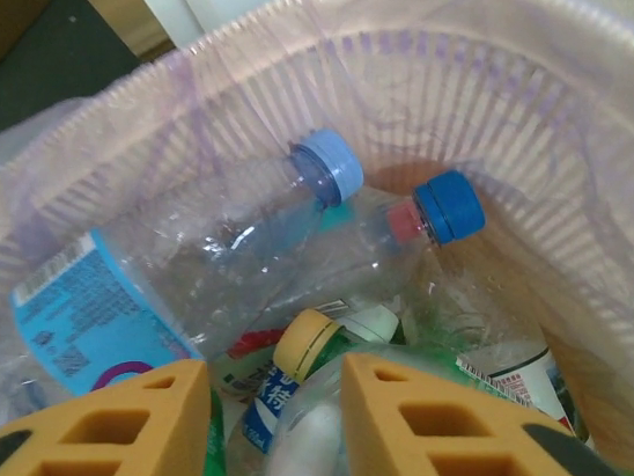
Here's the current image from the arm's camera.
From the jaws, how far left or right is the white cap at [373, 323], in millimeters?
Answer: right 47 mm
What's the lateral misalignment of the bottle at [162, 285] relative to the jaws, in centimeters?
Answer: left 3.9 cm
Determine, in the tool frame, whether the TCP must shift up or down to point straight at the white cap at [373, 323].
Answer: down
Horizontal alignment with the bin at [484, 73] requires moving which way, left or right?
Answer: right
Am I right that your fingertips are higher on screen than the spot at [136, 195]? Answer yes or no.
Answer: no
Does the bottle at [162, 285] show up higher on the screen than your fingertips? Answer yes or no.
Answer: yes
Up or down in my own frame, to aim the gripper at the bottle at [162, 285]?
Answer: down
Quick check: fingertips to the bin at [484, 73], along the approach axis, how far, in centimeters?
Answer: 8.3 cm
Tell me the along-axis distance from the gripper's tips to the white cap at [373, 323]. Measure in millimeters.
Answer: 95 mm
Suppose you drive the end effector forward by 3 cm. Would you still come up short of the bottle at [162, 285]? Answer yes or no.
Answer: yes
